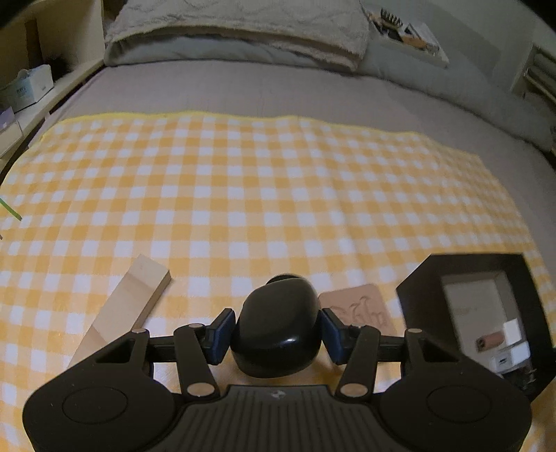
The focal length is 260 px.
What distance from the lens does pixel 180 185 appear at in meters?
0.283

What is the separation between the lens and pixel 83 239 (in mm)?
215

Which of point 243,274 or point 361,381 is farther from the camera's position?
point 243,274

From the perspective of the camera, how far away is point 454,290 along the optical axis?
0.261 meters

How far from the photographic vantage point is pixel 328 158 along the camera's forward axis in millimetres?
359

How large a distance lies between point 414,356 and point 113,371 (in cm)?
9.7

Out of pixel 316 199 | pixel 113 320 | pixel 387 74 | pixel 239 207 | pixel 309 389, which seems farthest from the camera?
pixel 387 74

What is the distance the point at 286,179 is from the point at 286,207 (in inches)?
1.88

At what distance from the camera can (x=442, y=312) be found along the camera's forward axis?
0.597 ft

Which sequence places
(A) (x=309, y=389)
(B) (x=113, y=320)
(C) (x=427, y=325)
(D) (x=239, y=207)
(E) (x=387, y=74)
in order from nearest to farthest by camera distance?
(A) (x=309, y=389) < (B) (x=113, y=320) < (C) (x=427, y=325) < (D) (x=239, y=207) < (E) (x=387, y=74)

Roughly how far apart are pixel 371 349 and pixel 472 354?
0.250 meters

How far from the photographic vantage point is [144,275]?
19.8 centimetres

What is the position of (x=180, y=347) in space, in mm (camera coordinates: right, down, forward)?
(-35, 34, 84)

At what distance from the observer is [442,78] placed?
0.630 m

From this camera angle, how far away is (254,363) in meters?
0.121

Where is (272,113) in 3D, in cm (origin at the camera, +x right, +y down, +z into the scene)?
(-0.8, -24.6, 41.3)

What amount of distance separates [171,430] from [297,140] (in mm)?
391

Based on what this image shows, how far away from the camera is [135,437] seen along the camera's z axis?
0.126 ft

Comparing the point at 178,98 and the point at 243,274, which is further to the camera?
the point at 178,98

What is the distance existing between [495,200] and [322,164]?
1.345ft

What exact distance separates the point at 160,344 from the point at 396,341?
97mm

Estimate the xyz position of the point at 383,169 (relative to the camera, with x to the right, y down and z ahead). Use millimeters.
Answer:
(167, -132, 370)

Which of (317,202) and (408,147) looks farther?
(408,147)
